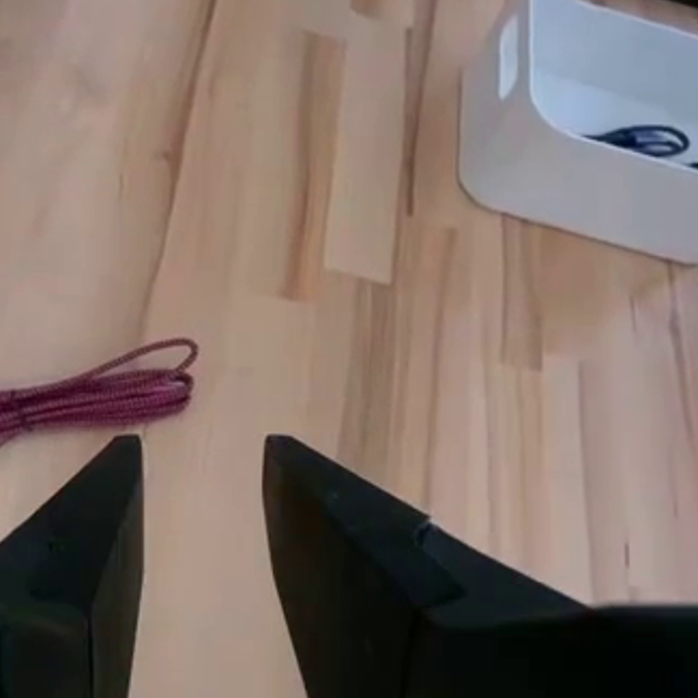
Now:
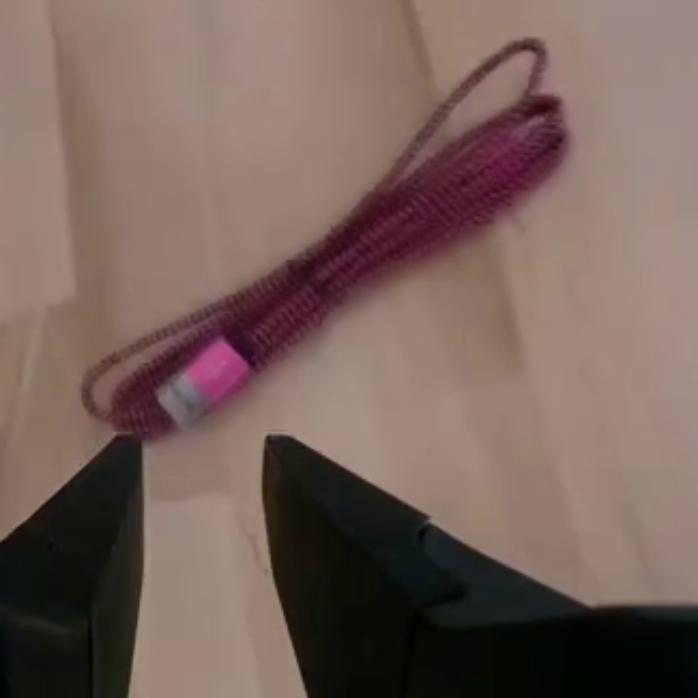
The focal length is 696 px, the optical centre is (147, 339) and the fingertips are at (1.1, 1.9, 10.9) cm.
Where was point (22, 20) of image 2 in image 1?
out of view
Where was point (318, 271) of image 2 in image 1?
[27, 406]
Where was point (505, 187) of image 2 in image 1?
[149, 410]
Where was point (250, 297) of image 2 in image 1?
out of view
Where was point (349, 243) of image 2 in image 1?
[52, 398]
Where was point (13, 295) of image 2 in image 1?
out of view
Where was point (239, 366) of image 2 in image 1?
out of view
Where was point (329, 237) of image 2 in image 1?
[44, 388]
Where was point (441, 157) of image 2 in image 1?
[126, 375]
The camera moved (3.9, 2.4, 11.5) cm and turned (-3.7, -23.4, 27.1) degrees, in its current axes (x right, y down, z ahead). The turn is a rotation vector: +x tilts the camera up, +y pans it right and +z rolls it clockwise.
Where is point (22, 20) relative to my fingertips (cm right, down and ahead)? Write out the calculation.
In image 1: out of view, so can't triangulate
Estimated depth ≈ 31.0 cm
Right of the camera = (x - centre x) · depth / focal length = (22 - 147) · 31.0 / 696 = -5.6 cm
Down from the camera = (y - centre y) · depth / focal length = (20 - 339) · 31.0 / 696 = -14.2 cm
Offset = (right, down, depth) - fingertips = (-5.6, -14.2, 31.0) - (1.1, 1.9, 10.9) = (-6.7, -16.1, 20.1) cm
Between the fingers? no
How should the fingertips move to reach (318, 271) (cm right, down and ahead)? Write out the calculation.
In image 1: (27, 406)
Lens distortion: small
Corrected for the turn = (27, 406) rotated by (3.7, 23.4, -27.1) degrees = (339, 343)
Parallax in y = 343 - 271 = 72 px
Pixels from centre = 343 - 339 = 4 px
Depth = (focal length · move down - pixels from centre · move ahead) / parallax = (696 · 2.4 - 4 · 11.5) / 72 = (1670.4 - 46) / 72 = 1624.4 / 72 = 22.6 cm
Right of the camera = (x - centre x) · depth / focal length = (318 - 147) · 22.6 / 696 = 5.6 cm
Down from the camera = (y - centre y) · depth / focal length = (271 - 339) · 22.6 / 696 = -2.2 cm
Offset = (right, down, depth) - fingertips = (5.6, -2.2, 22.6) - (1.1, 1.9, 10.9) = (4.5, -4.1, 11.7) cm
Between the fingers? no
